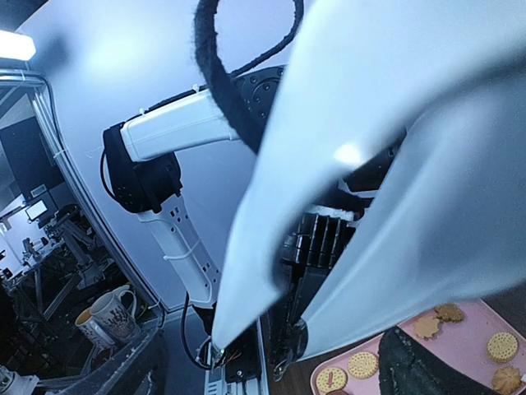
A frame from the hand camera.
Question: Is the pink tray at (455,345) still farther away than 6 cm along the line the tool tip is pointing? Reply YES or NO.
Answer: YES

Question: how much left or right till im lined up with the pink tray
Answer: Right by 28.0 cm

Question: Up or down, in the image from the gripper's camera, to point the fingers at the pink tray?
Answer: Down

